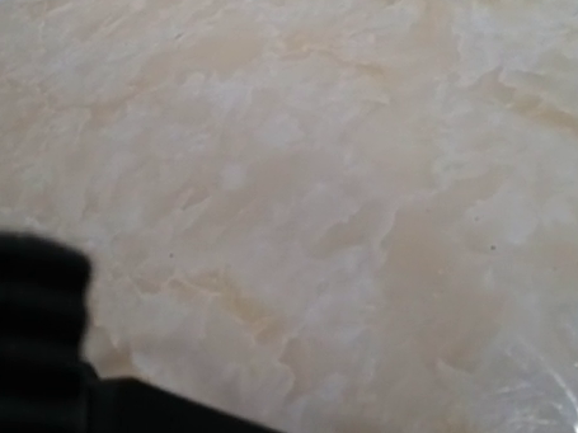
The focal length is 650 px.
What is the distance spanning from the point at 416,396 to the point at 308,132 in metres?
0.136

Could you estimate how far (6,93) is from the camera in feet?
1.389

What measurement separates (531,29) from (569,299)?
0.464ft

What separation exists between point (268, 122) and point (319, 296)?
10.3cm

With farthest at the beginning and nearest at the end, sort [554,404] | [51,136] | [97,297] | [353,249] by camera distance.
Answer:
[51,136], [97,297], [353,249], [554,404]

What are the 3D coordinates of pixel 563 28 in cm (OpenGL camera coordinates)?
(12.6, 8.6, -27.8)

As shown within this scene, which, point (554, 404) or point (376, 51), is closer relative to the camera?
point (554, 404)

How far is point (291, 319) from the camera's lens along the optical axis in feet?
0.776

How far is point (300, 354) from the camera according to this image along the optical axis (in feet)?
0.742

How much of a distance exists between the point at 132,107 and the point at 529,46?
212 mm

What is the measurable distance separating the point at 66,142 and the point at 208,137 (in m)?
0.098

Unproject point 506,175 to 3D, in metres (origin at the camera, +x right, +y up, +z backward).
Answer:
(0.083, 0.015, -0.241)

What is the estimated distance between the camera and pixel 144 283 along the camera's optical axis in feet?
0.892

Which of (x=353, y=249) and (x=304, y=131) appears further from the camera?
(x=304, y=131)

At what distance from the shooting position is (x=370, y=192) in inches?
10.23

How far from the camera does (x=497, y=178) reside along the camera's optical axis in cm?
24.2

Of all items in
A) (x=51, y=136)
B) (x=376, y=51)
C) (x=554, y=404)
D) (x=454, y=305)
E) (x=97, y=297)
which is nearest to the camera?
(x=554, y=404)

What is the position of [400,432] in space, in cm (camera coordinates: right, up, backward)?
(3.5, -6.8, -19.7)

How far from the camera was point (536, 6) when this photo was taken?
0.292 m

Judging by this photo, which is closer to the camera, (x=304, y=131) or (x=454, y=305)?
(x=454, y=305)

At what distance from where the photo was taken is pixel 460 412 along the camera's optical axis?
0.637ft

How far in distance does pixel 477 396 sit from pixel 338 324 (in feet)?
0.183

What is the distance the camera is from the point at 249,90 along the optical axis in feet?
1.072
